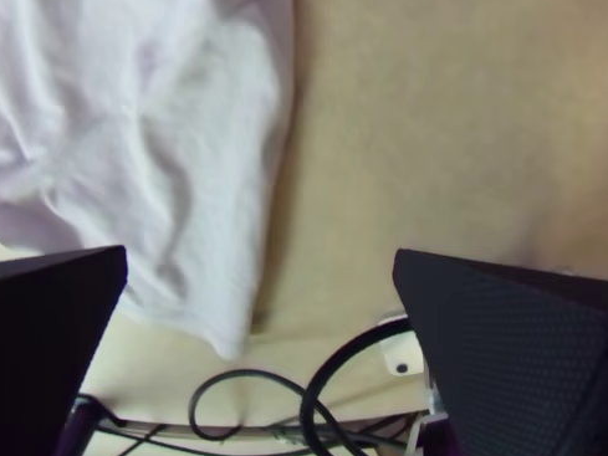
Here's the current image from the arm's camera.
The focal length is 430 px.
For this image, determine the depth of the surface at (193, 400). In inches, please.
Looks like 12.2 inches.
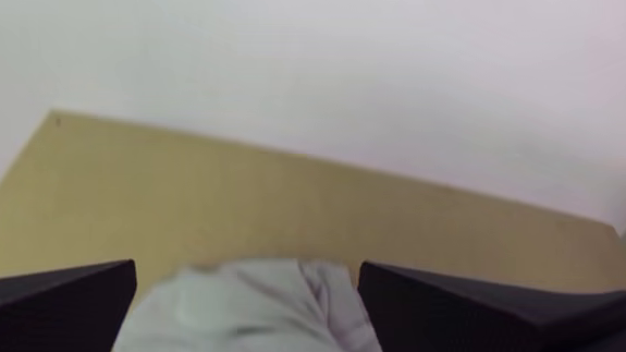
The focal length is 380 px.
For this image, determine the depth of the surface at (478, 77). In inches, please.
Looks like 19.1 inches.
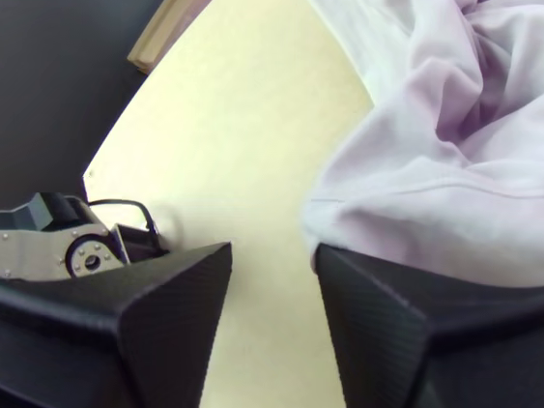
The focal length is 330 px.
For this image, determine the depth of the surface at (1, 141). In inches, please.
Looks like 40.1 inches.
